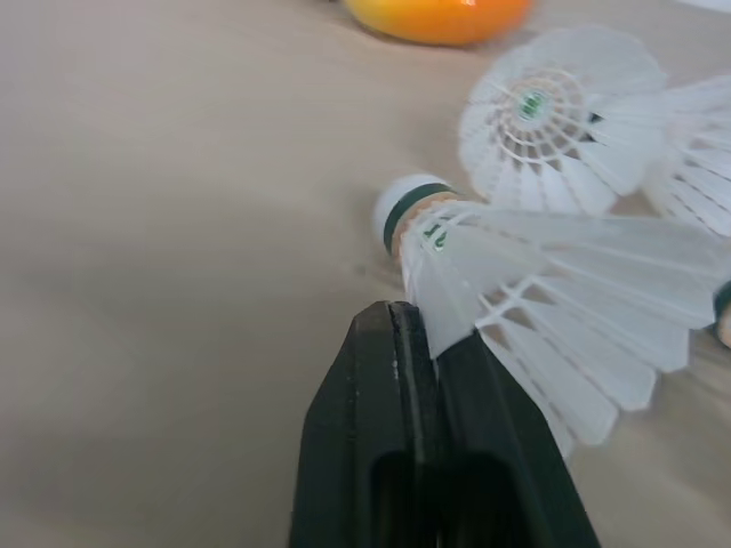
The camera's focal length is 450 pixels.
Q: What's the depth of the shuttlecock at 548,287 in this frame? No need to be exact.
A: 10 centimeters
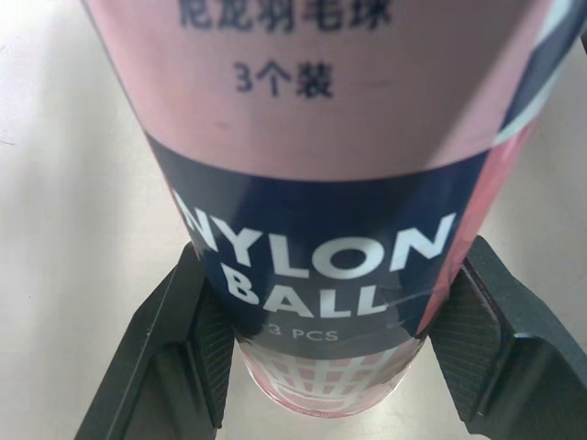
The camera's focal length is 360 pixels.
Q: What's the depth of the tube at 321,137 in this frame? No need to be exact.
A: 4 centimeters
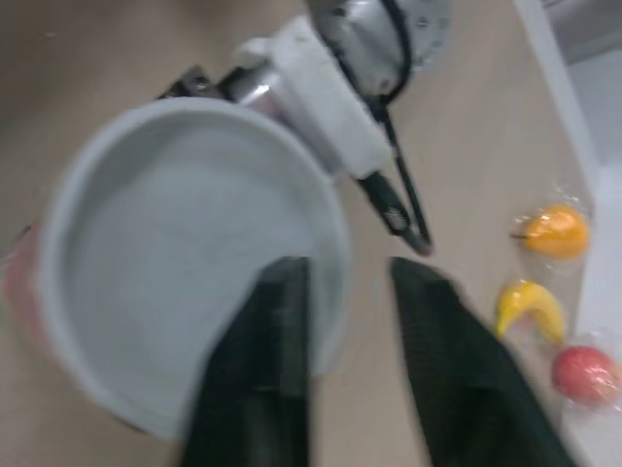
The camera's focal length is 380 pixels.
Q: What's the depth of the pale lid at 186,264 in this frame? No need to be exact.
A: 9 centimeters
